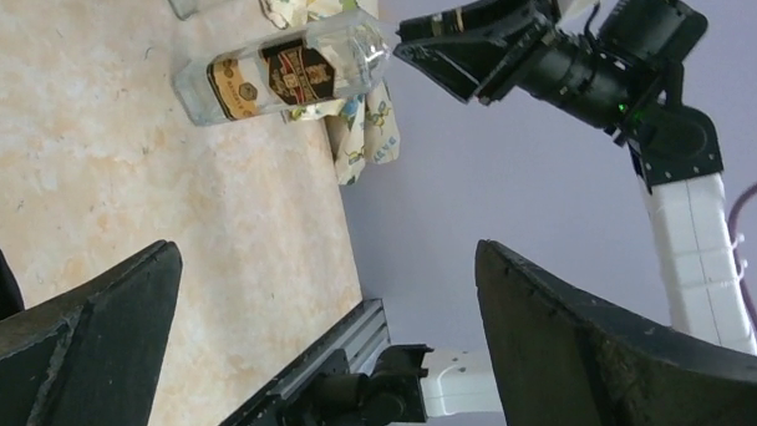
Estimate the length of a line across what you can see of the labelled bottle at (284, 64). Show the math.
Real size: about 7.0 cm
Endpoints: (276, 34), (297, 106)
Size in pixels = sqrt((297 - 276)^2 + (106 - 34)^2) = 75 px
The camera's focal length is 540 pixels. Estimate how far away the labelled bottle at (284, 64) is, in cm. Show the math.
Distance from the camera = focal length * real size / size in pixels = 540 * 7.0 / 75 = 50.4 cm
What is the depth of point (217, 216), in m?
0.571
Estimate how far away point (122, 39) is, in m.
0.487
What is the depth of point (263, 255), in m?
0.641
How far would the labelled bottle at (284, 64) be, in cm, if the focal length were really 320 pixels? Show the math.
Distance from the camera = focal length * real size / size in pixels = 320 * 7.0 / 75 = 29.9 cm
